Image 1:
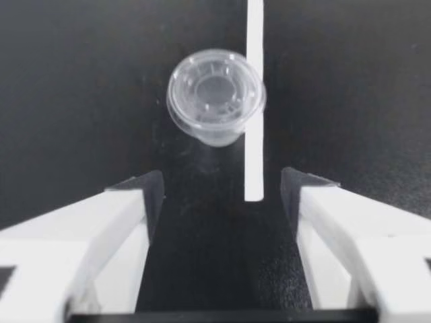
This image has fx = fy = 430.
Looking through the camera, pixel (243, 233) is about 0.20 m away.
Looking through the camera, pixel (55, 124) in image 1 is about 0.22 m away.
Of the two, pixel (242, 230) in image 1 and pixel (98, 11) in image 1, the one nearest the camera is pixel (242, 230) in image 1.
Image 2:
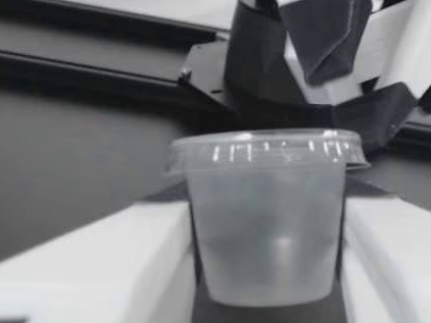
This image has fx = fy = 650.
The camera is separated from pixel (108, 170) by 0.47 m.
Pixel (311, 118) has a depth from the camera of 0.54 m.
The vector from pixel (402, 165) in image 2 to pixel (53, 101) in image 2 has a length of 0.30 m.
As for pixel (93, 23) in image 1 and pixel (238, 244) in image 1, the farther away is pixel (93, 23) in image 1.
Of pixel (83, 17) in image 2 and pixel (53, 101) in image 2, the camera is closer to pixel (53, 101) in image 2.
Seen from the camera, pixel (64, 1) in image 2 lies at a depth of 0.74 m.
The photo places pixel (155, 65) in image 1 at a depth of 0.24 m.
